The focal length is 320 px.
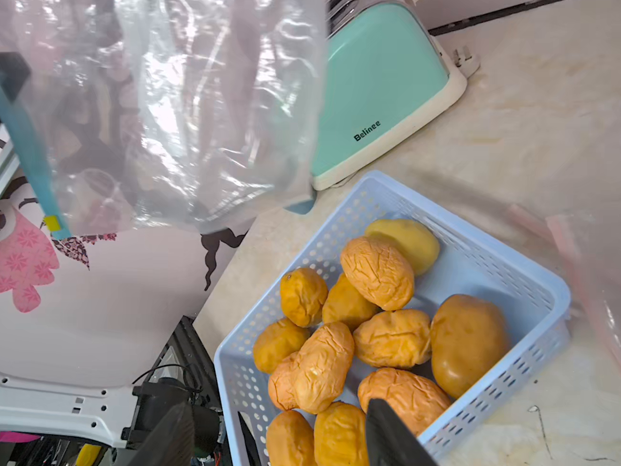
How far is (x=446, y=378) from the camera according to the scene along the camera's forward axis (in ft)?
0.958

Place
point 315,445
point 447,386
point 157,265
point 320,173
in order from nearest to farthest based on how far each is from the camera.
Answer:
point 447,386, point 315,445, point 320,173, point 157,265

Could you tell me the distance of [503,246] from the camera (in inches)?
11.05

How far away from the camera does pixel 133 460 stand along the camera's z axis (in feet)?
0.222

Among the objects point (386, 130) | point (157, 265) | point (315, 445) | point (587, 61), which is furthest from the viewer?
point (157, 265)

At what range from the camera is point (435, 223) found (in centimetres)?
36.6

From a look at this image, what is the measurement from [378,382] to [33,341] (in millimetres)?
672

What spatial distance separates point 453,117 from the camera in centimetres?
49.4

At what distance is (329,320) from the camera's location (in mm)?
398

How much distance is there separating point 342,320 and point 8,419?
15.68 inches

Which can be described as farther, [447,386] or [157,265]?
[157,265]

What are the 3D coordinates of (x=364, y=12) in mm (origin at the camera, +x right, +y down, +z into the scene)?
(65, -257, 415)

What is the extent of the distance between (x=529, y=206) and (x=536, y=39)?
0.815 feet

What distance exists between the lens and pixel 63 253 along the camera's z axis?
1.908ft

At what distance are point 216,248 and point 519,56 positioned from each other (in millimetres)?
654

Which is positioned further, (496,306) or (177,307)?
(177,307)

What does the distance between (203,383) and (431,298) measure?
16.82 inches

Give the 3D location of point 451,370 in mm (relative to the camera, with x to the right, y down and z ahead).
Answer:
(120, 110, 289)

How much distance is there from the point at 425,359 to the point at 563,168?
235mm

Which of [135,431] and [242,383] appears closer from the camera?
[135,431]

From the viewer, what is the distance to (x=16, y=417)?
333mm

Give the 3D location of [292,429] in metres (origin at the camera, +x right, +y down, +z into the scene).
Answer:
(-0.022, 0.205, 0.356)

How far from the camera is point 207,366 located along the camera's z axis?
1.939ft
